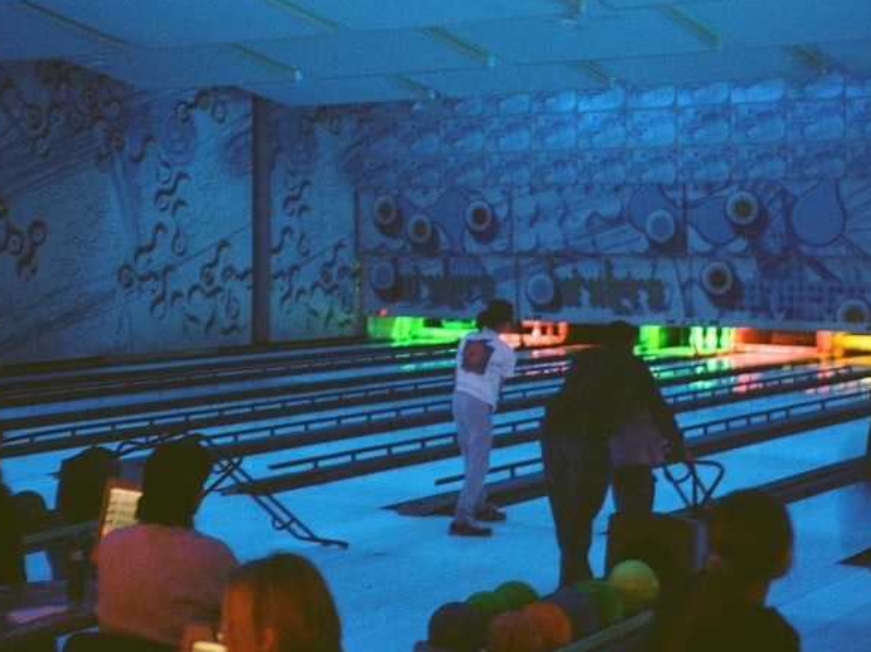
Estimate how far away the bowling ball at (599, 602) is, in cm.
406.2
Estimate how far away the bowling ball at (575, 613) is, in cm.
393.4
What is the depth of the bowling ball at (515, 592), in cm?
401.2
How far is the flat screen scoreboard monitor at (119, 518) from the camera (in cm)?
381.1
